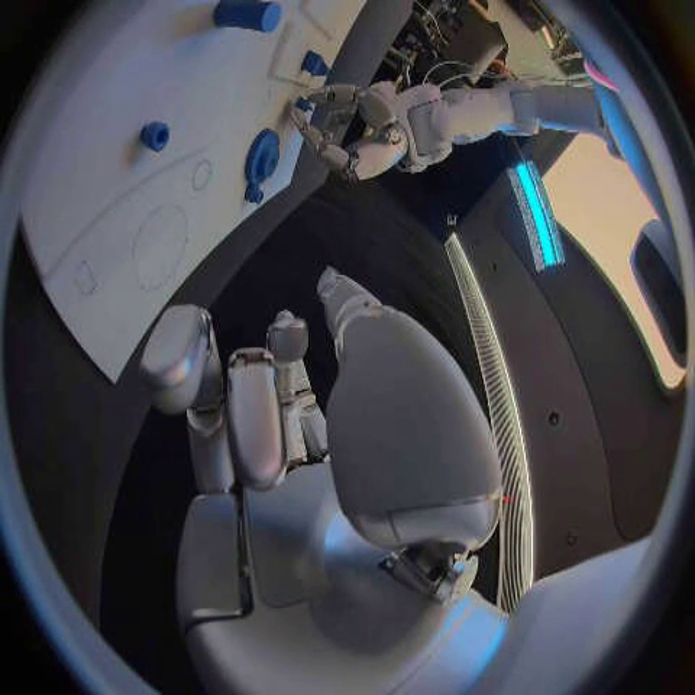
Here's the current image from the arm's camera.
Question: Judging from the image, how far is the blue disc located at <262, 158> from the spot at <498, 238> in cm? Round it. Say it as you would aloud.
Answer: two hundred seventy-one centimetres

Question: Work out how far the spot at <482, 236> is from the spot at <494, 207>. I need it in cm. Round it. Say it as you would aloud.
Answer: forty centimetres

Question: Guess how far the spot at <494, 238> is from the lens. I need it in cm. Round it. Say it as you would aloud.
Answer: one hundred eighty-five centimetres

